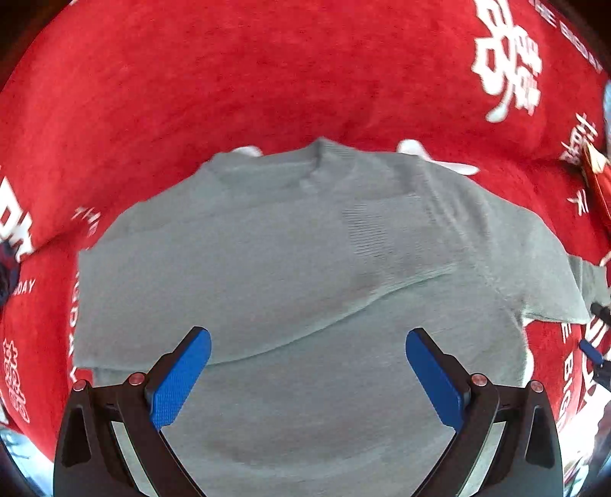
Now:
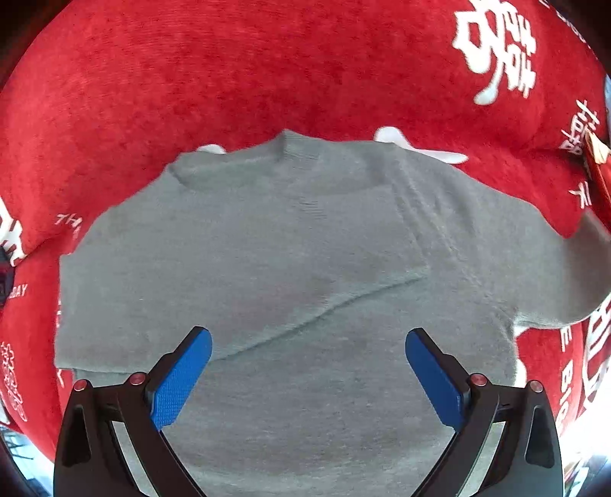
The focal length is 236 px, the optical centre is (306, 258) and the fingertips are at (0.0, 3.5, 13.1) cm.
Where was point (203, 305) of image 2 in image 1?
[230, 304]
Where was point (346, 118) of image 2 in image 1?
[377, 131]
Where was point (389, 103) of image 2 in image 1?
[415, 120]
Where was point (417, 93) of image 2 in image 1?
[440, 111]
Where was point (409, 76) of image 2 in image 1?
[434, 96]
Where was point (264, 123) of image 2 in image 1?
[303, 130]
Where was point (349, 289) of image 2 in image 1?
[379, 284]
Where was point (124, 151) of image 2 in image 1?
[159, 147]
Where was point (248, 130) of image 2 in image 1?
[287, 136]
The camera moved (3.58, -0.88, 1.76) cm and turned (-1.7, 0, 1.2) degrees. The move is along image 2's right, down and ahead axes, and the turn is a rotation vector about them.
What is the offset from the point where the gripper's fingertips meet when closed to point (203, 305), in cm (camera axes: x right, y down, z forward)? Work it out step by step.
Match in image 1: (230, 304)
Lens distortion: too large to triangulate
Estimated depth ≈ 16.7 cm
Right of the camera ≈ -7.9 cm
Down from the camera ≈ 3.7 cm
From the fingertips = (right, down, depth) − fingertips = (-7.9, 3.7, 16.7) − (0.0, 3.5, 13.1) = (-7.9, 0.2, 3.6) cm
Would the fingertips close on that exact spot? no
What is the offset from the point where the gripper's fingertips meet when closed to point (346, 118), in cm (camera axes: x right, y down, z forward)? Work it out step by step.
Match in image 1: (377, 131)
Lens distortion: too large to triangulate
Estimated depth ≈ 21.5 cm
Right of the camera ≈ 4.3 cm
Down from the camera ≈ -14.7 cm
From the fingertips = (right, down, depth) − fingertips = (4.3, -14.7, 21.5) − (0.0, 3.5, 13.1) = (4.3, -18.2, 8.4) cm
Would the fingertips close on that exact spot? no
